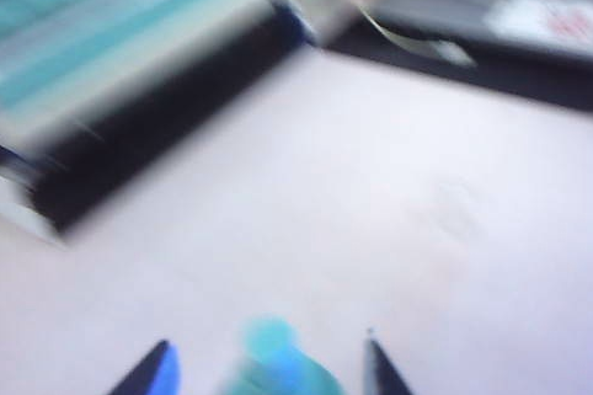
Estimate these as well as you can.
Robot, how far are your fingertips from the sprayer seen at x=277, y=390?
7.2 cm
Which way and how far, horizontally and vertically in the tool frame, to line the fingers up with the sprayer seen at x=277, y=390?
left by 0.4 cm, then down by 6.1 cm
